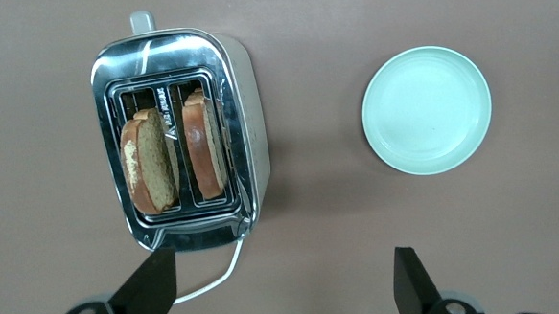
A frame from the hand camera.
**Question:** Give the horizontal offset in the image from the fingertips to the slice seen at column 146, row 161. In centimeters, please. Roughly is fine. Leave out the unit. Count right as positive.
**Answer:** -15

**Question:** Give the horizontal offset in the image from the fingertips to the toaster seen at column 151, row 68. In centimeters, please. Roughly is fine. Leave out the unit. Positive means right.
**Answer:** -15

**Question:** tcp to the toaster along the approach axis, how far
In centimeters, please. Roughly is fine. Leave out the unit.
**Answer:** 23

**Question:** Tell me how much farther the gripper must advance to line up with the slice seen at column 146, row 161. In centimeters, please. Roughly is fine. Leave out the unit.
**Answer:** 20

